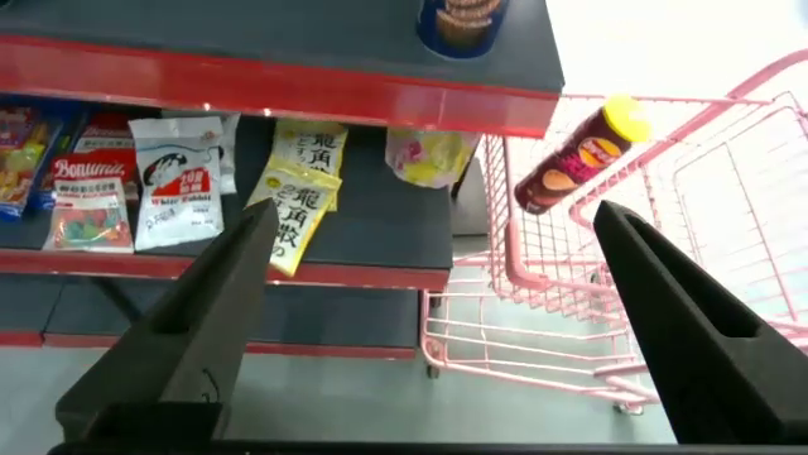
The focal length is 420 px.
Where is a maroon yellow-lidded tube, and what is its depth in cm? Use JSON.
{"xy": [615, 127], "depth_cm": 49.3}
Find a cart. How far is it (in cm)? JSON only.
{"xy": [525, 322], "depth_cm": 123.5}
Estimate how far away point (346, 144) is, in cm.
78.4
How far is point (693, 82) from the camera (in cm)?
190.5
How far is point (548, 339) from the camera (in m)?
1.211
